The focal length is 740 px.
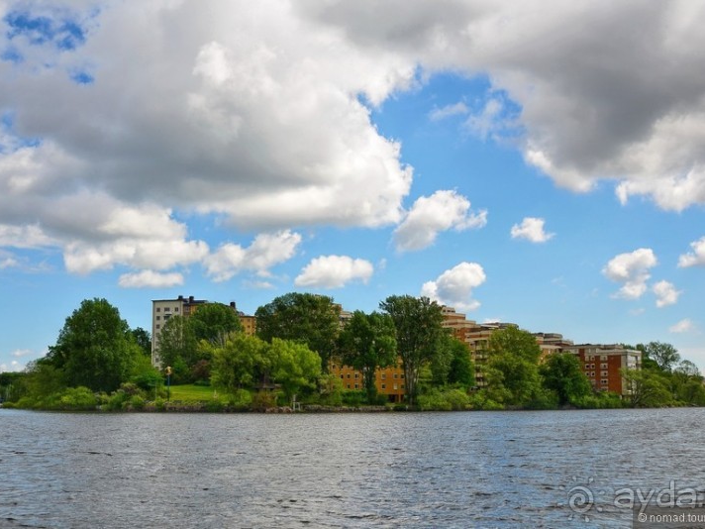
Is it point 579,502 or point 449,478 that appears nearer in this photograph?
point 579,502

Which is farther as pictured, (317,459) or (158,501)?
(317,459)

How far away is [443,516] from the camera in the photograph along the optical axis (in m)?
29.8

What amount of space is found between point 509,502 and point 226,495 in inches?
514

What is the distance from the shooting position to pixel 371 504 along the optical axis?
108 ft

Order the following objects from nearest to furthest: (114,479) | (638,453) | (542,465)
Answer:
1. (114,479)
2. (542,465)
3. (638,453)

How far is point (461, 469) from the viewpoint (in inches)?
1821

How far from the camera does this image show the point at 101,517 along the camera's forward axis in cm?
2967

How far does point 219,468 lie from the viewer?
45.8 m

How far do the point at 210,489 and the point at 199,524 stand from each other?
342 inches

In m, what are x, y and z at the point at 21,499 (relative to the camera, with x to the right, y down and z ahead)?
(-15.22, 10.82, 33.94)

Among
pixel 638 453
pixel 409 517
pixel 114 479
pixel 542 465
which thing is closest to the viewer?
pixel 409 517

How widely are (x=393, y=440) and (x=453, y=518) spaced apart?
41.5m

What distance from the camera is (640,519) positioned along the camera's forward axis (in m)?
28.3

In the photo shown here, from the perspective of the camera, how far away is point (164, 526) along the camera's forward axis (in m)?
27.9

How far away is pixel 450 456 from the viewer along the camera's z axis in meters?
54.6

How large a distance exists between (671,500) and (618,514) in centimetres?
463

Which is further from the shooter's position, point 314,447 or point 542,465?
point 314,447

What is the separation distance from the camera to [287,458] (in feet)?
171

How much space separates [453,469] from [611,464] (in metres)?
10.9

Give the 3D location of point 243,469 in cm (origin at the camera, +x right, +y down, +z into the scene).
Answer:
(-671, 1255, 4533)

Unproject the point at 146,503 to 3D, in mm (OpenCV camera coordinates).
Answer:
(-9150, 10610, 32753)

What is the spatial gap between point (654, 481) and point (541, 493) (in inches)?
321
